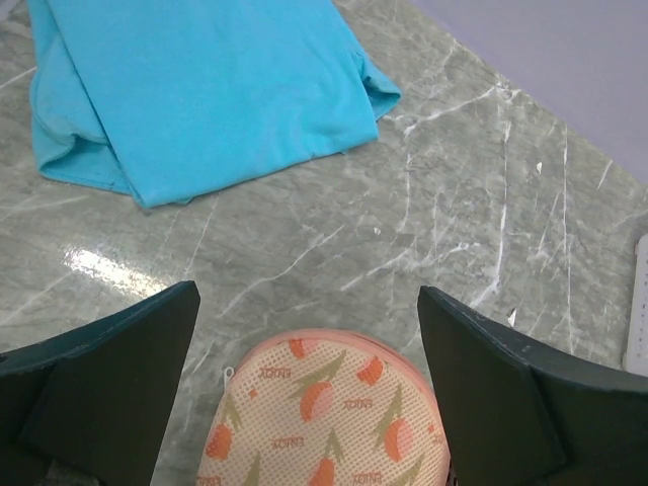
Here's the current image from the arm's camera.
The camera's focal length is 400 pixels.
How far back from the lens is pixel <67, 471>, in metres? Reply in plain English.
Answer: The camera is separated from pixel <67, 471> by 0.078 m.
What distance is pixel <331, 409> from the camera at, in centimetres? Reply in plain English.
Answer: Looking through the camera, pixel <331, 409> is about 27.8 cm away.
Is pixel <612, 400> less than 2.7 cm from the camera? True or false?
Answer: False.
